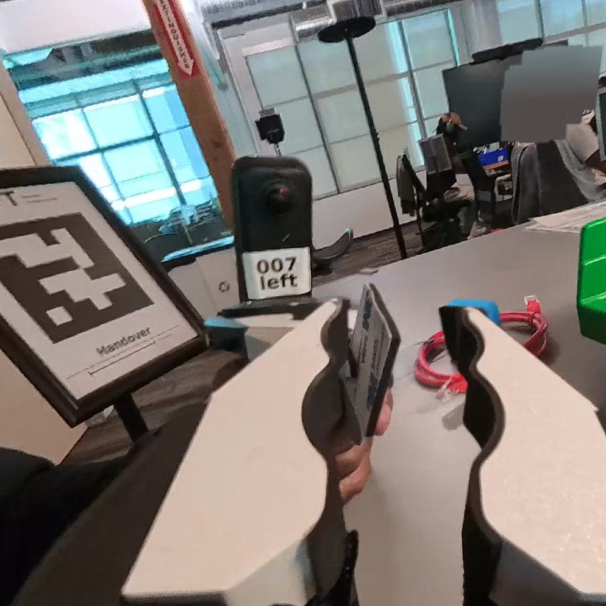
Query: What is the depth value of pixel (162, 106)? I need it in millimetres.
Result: I'd estimate 5640 mm.
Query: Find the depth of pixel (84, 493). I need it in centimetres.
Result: Maybe 37.4 cm.
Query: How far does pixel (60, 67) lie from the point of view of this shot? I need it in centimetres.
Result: Close to 493.1 cm.
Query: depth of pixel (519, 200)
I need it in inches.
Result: I'd estimate 85.7 in.
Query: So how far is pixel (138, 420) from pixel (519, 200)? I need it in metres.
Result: roughly 2.010 m
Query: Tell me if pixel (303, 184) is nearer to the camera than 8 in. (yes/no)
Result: no
